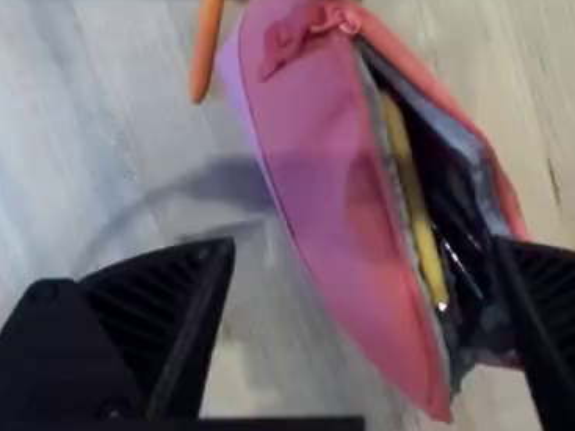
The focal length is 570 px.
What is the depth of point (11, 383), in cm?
11.7
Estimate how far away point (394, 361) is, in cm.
27.0
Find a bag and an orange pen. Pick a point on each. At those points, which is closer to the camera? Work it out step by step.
Bag: at (389, 185), depth ≈ 25.1 cm
Orange pen: at (201, 80), depth ≈ 30.8 cm
Comparison: 25.1 < 30.8
Answer: bag
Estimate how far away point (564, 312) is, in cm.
14.5
